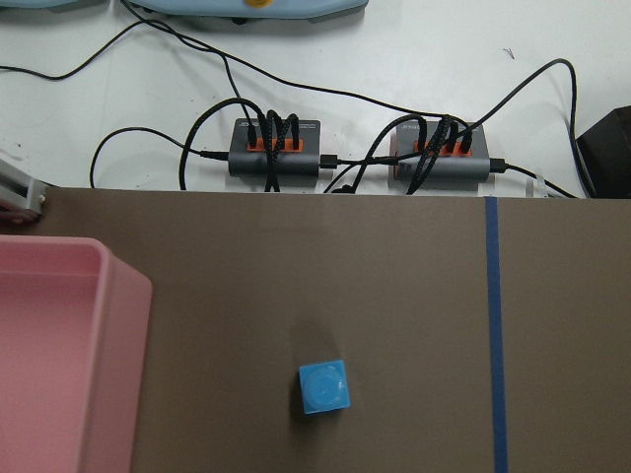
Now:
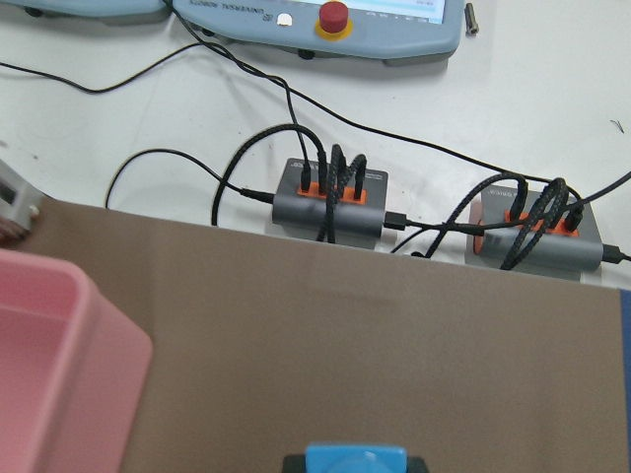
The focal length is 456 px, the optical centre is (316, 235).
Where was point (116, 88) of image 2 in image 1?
[76, 72]
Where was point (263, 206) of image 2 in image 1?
[221, 163]
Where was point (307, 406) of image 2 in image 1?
[270, 309]
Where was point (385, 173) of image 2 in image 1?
[318, 122]
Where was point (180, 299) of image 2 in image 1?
[168, 248]
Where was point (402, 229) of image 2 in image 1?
[335, 167]
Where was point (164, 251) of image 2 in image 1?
[148, 215]
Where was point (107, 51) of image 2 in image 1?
[60, 38]
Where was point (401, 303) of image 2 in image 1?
[329, 228]
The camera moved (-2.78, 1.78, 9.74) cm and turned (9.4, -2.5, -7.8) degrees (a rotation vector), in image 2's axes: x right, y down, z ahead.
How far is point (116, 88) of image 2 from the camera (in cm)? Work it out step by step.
Match in image 1: (76, 72)
Lens distortion: small
Corrected for the turn = (76, 72) rotated by (-9.4, 2.5, 7.8) degrees = (129, 127)
Parallax in y = 127 - 88 = 39 px
Pixels from centre = 127 - 235 = -108 px
Depth = (focal length * move down - pixels from centre * move ahead) / parallax = (456 * 1.78 - (-108) * 9.74) / 39 = (811.68 - (-1051.92)) / 39 = 1863.6 / 39 = 47.8 cm
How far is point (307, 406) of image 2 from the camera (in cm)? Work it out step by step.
Match in image 1: (270, 309)
Lens distortion: small
Corrected for the turn = (270, 309) rotated by (-9.4, 2.5, 7.8) degrees = (273, 382)
Parallax in x = 273 - 307 = -34 px
Pixels from centre = 273 - 316 = -43 px
Depth = (focal length * move right - pixels from centre * move ahead) / parallax = (456 * (-2.78) - (-43) * 9.74) / (-34) = (-1267.68 - (-418.82)) / (-34) = -848.86 / (-34) = 25.0 cm
